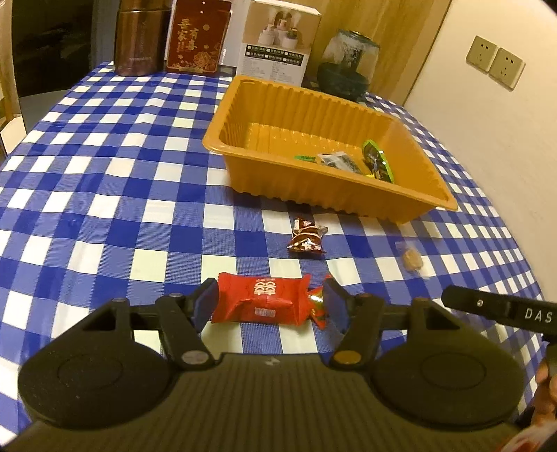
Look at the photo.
Input: In terms of distance to the camera, which is greater: the red snack pack at [263, 303] or the orange tray at [411, 205]?
[1] the orange tray
[2] the red snack pack
Output: 1
Input: Who's farther from the camera here, the brown wrapped candy at [306, 238] or the brown canister at [139, 38]?
[1] the brown canister
[2] the brown wrapped candy
Output: 1
Input: How far apart are the white box at [279, 42] and the brown wrapped candy at [306, 238] in real space, point to point?
[1] 70.3 centimeters
[2] 38.7 centimeters
[3] 21.3 centimeters
[4] 11.7 centimeters
Output: 2
Input: What's the depth of the surface at [384, 213] in this frame?
[1] 16.6 centimeters
[2] 10.0 centimeters
[3] 45.3 centimeters
[4] 27.4 centimeters
Output: 4
Input: I want to know how far the orange tray at [411, 205] is from the red tin at [197, 37].
[1] 46.9 centimeters
[2] 75.9 centimeters
Output: 1
Input: Depth of the red tin at [197, 37] from the viewer?
[1] 27.0 centimeters
[2] 57.2 centimeters
[3] 18.6 centimeters
[4] 39.3 centimeters
Output: 4
Input: Which has the larger depth value, the surface at [195, 6] or the surface at [268, 327]?
[1] the surface at [268, 327]
[2] the surface at [195, 6]
Output: 2
Input: Distance, the brown canister at [139, 38] to the red snack pack at [263, 303]?
[1] 35.5 centimeters
[2] 50.0 centimeters
Output: 2
